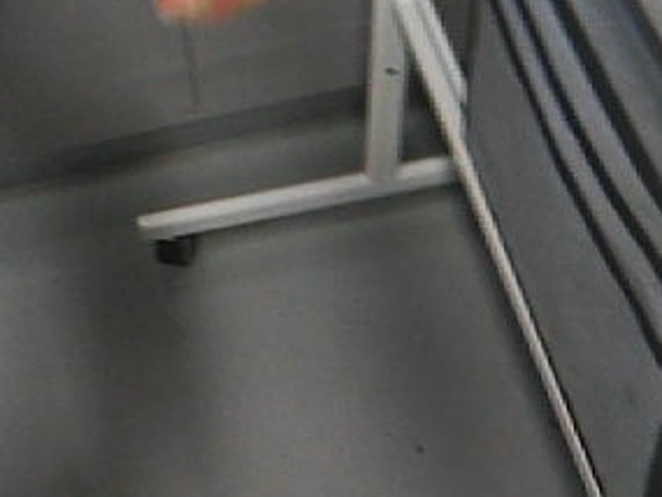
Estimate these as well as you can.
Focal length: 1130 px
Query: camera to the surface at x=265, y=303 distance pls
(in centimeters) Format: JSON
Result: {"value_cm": 133}
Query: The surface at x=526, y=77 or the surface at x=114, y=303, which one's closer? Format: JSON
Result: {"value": "surface at x=526, y=77"}
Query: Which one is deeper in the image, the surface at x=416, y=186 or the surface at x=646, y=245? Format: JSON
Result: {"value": "surface at x=416, y=186"}
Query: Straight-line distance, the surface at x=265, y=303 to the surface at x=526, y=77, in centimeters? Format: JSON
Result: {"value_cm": 68}
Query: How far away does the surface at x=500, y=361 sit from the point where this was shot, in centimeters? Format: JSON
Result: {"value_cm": 127}
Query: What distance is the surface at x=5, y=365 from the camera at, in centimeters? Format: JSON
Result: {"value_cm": 129}
